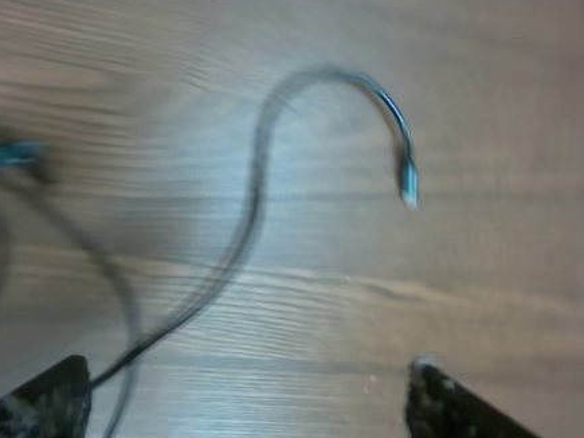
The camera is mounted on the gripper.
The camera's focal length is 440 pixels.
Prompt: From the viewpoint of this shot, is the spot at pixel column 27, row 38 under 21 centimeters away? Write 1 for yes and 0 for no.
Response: 0

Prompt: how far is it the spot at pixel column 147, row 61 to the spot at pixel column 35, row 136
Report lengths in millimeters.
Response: ~90 millimeters

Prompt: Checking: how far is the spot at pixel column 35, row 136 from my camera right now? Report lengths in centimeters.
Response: The depth is 27.6 centimeters.

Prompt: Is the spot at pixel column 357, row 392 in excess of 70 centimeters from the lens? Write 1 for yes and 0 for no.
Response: 0

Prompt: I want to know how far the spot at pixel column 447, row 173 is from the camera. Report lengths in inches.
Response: Roughly 14.6 inches.

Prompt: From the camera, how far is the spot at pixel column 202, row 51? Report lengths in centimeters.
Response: The depth is 30.5 centimeters.

